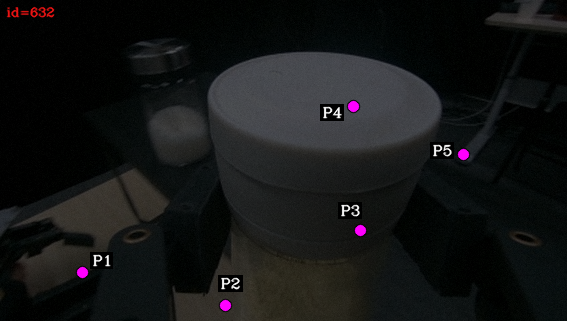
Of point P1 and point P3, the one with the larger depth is point P1.
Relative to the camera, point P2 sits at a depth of 14 in.
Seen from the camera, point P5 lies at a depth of 65 in.
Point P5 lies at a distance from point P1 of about 71 in.
